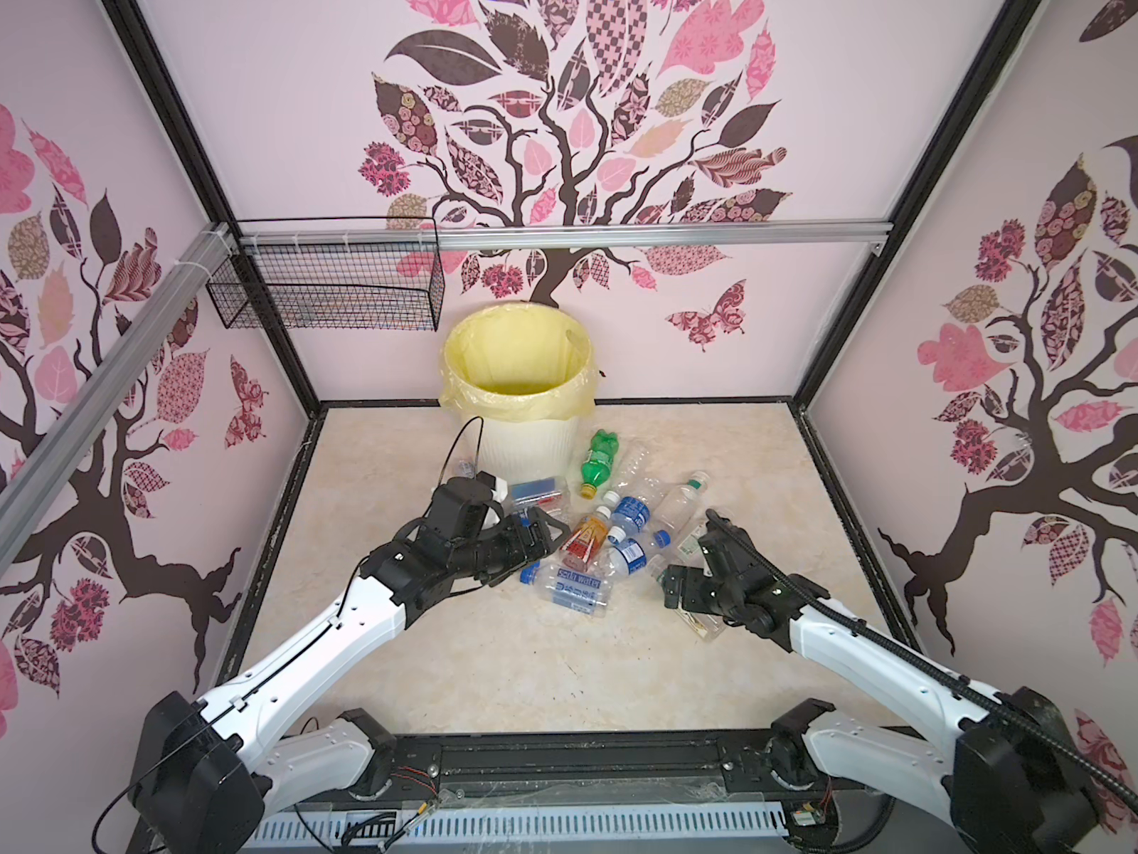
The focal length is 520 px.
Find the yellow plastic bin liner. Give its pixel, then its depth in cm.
(506, 362), 107.9 cm
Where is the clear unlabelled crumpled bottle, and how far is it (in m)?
(633, 470), 1.047 m
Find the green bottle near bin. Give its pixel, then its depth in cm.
(602, 447), 109.3 cm
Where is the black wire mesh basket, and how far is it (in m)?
(235, 312), 0.900 m
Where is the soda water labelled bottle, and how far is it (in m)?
(578, 591), 0.874 m
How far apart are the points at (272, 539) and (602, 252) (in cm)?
88.0
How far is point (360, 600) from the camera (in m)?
0.512
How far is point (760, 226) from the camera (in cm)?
95.4
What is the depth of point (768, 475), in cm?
110.6
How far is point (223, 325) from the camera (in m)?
0.869
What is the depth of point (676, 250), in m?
1.004
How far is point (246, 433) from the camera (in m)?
1.003
